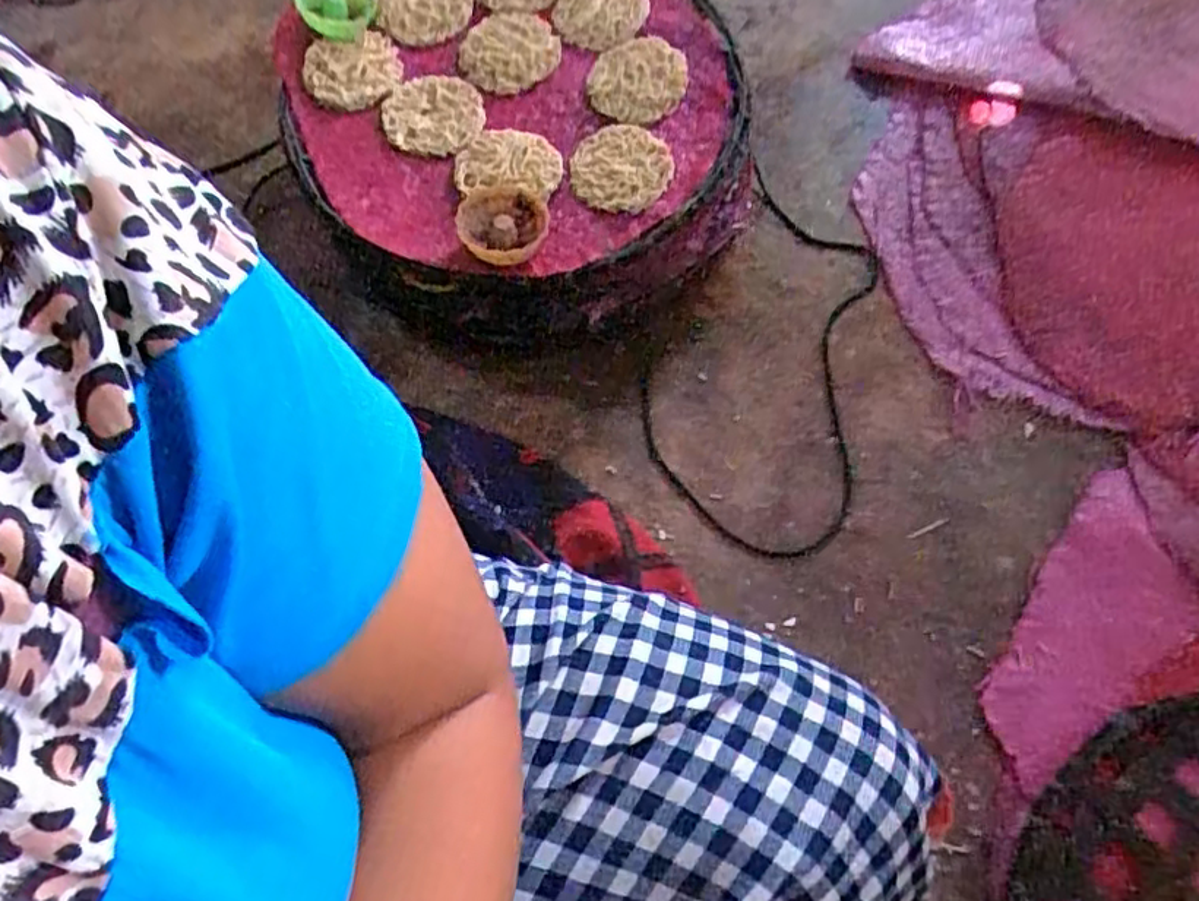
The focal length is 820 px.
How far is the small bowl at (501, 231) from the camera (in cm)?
56.2
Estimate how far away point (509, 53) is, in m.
0.63
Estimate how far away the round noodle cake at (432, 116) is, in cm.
62.3
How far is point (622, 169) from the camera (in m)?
0.59
